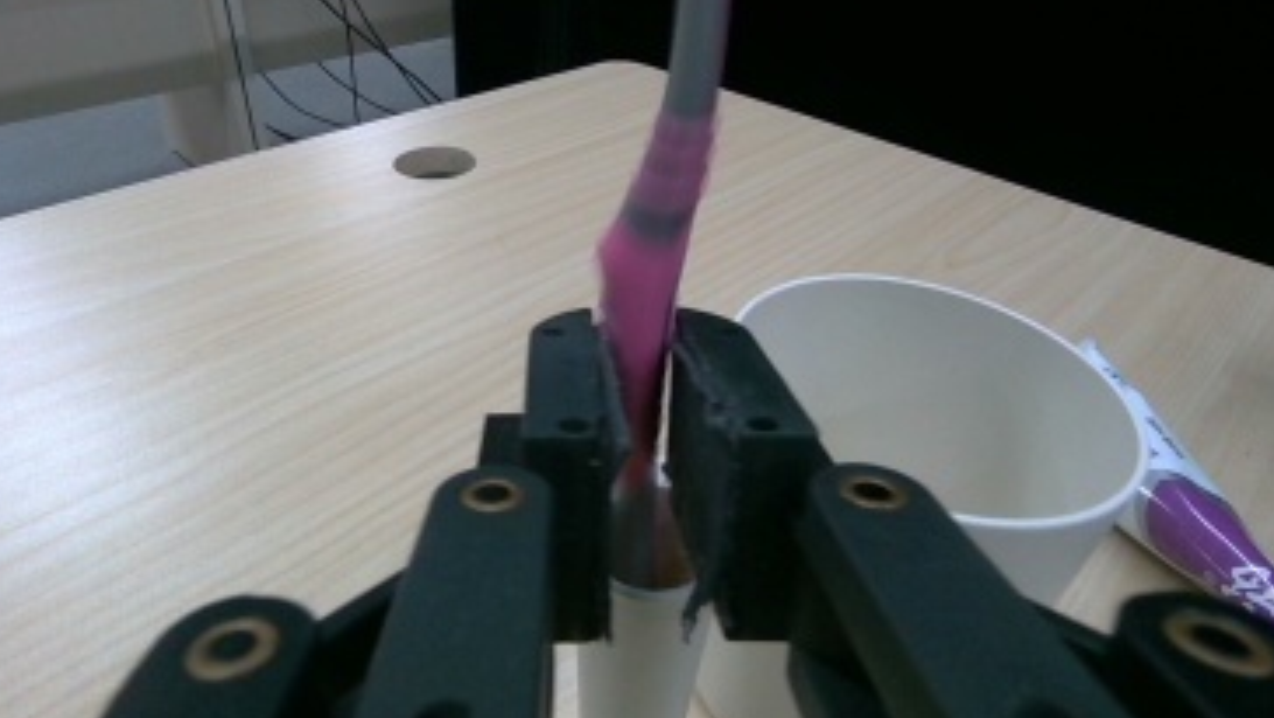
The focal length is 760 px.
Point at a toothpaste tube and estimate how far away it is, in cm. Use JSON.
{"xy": [1177, 520], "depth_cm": 21.2}
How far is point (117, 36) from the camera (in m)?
1.335
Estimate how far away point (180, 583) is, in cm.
21.4
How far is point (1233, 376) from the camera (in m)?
0.311
